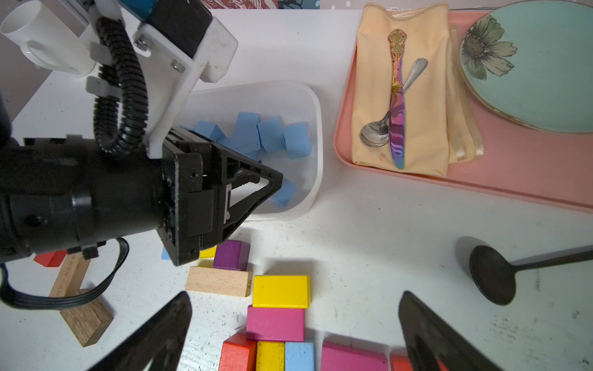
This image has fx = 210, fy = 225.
point (502, 162) depth = 9.5 inches
point (75, 61) camera depth = 16.4 inches
point (485, 138) depth value = 10.0 inches
